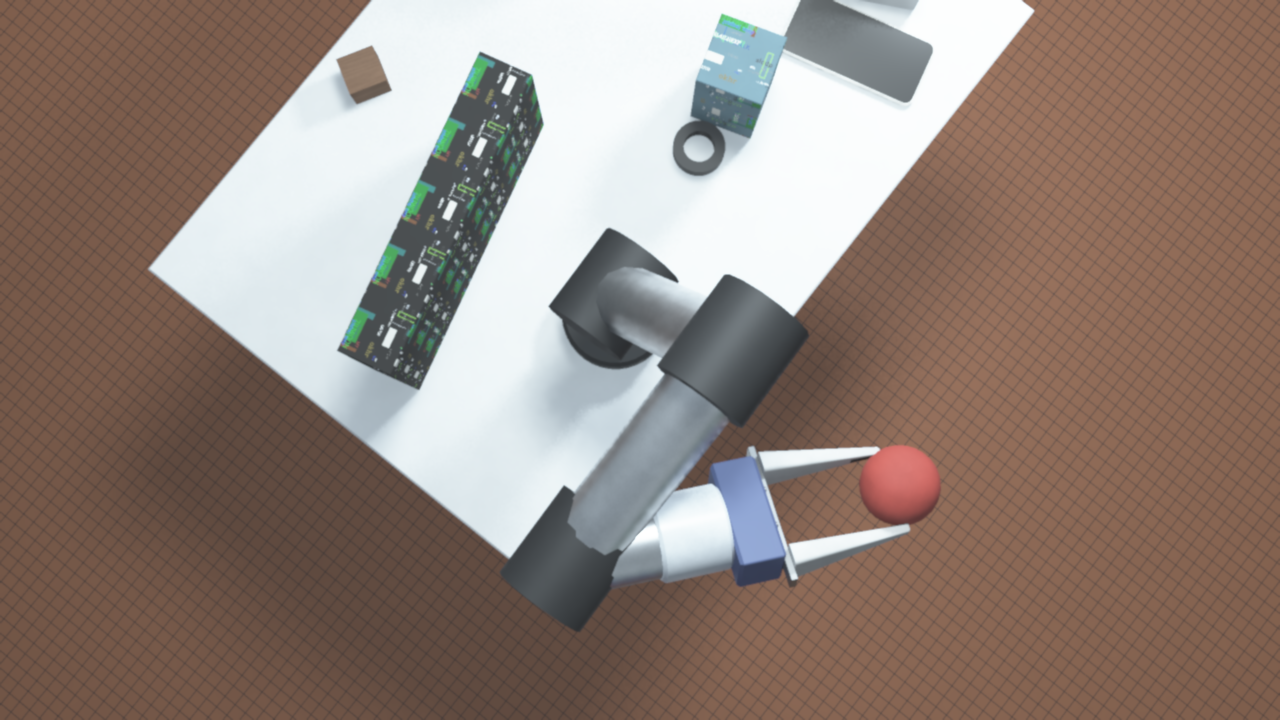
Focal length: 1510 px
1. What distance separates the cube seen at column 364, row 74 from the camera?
1.53 metres.
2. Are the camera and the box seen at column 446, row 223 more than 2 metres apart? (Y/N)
N.
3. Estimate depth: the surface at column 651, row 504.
1.21 metres.
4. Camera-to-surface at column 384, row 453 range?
1.54 metres.
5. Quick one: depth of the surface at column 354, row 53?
1.53 metres.
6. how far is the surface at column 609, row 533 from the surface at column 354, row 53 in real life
0.62 metres.
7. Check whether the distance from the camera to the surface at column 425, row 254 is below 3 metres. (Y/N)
Y.
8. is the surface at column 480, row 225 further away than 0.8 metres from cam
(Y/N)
Y.
